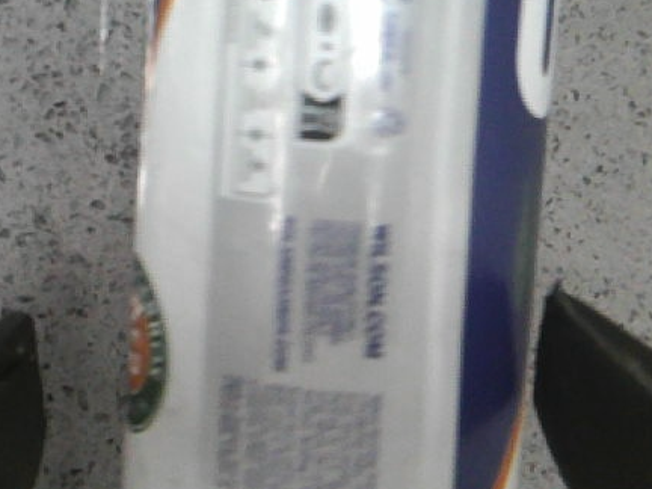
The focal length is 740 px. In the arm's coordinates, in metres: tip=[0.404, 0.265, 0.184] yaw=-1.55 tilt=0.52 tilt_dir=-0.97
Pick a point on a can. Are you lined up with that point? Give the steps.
Can: pixel (352, 61)
Spot straight below the gripper: (295, 360)
Gap right in the picture ≈ -0.008 m (as if seen from straight overhead; perspective puts the point's pixel right of the landing spot)
Gap up in the picture ≈ 0.045 m
Picture right, in the arm's axes = (cos(yaw), sin(yaw)) = (cos(-1.55), sin(-1.55)) = (0.021, -1.000)
Picture up, in the arm's axes = (-sin(yaw), cos(yaw)) = (1.000, 0.021)
Move = gap right × picture right + gap up × picture up = -0.008 × (0.021, -1.000) + 0.045 × (1.000, 0.021) = (0.045, 0.009) m
Goal = tip + move = (0.404, 0.265) + (0.045, 0.009) = (0.449, 0.274) m
Distance to move = √(0.045² + 0.009²) = 0.046 m
Lined up (within 0.02 m)? 0.046 ≥ 0.02, so no
